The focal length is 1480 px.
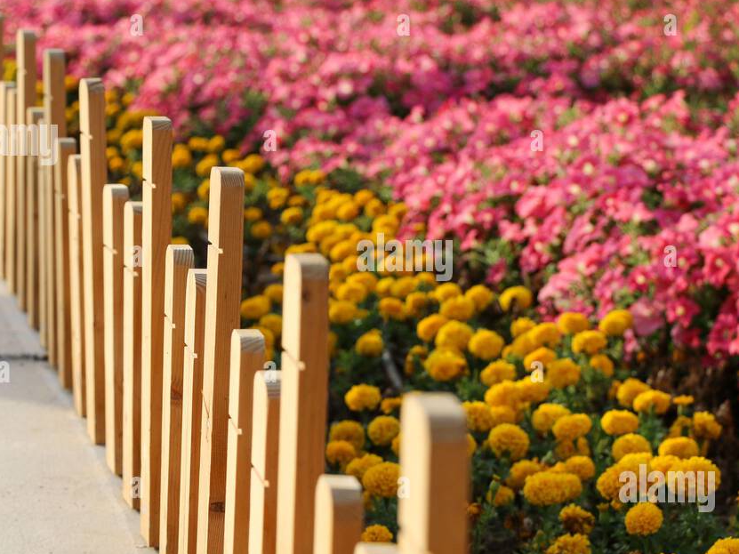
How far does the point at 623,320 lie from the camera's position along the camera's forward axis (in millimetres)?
3933

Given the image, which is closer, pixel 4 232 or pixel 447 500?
pixel 447 500

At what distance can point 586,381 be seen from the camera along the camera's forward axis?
389 cm

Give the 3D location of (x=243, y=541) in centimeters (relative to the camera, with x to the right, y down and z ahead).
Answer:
(-21, 44, 245)

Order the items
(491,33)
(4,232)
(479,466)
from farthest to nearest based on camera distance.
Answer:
(491,33) → (4,232) → (479,466)

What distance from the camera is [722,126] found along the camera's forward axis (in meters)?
5.50

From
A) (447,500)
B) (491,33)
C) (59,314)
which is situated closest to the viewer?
(447,500)

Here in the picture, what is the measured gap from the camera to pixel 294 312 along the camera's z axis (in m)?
2.00

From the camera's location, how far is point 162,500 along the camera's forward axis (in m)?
3.02

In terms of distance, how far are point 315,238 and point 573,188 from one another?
90 cm

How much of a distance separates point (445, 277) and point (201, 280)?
2129 mm

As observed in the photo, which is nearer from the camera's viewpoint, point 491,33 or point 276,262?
point 276,262

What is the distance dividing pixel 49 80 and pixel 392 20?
11.3ft

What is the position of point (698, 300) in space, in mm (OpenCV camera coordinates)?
(940, 66, 4201)

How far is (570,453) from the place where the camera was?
3.34 m

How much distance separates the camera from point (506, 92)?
6680 mm

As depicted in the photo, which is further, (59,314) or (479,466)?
(59,314)

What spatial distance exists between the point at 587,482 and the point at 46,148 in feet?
6.23

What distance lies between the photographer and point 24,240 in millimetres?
4587

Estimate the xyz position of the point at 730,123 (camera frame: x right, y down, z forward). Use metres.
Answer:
(1.36, -0.58, 5.54)

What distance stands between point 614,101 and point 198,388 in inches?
132

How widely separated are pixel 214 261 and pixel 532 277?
238cm

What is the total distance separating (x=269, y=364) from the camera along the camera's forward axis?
2794 millimetres
